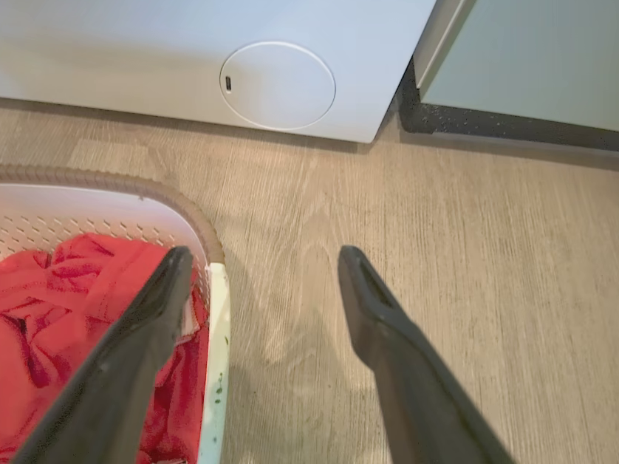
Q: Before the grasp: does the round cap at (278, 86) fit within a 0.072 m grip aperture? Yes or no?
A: No
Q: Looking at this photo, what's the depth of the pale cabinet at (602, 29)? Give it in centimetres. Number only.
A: 26.4
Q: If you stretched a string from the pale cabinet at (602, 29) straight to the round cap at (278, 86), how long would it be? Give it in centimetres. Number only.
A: 25.8
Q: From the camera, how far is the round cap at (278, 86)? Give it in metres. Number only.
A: 0.348
